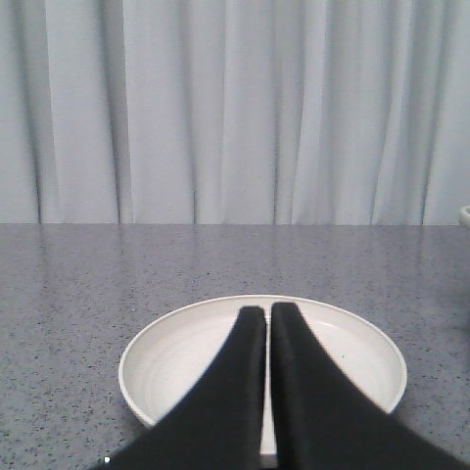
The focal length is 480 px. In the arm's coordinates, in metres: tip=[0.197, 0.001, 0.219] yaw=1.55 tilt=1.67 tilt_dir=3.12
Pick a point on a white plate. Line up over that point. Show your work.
White plate: pixel (169, 354)
Going straight down, the gripper lands: below the image
Error right in the image: about -0.068 m
Error up in the image: about 0.221 m
Image right, in the arm's axes = (cos(yaw), sin(yaw)) = (cos(1.55), sin(1.55)) = (0.021, 1.000)
Image up, in the arm's axes = (-sin(yaw), cos(yaw)) = (-1.000, 0.021)
Move = error right * image right + error up * image up = -0.068 * (0.021, 1.000) + 0.221 * (-1.000, 0.021) = (-0.222, -0.063) m
Goal = tip + move = (0.197, 0.001) + (-0.222, -0.063) = (-0.025, -0.062) m
Distance to move = sqrt((-0.222)^2 + (-0.063)^2) = 0.231 m
Already lined up (within 0.02 m)? 0.231 >= 0.02, so no
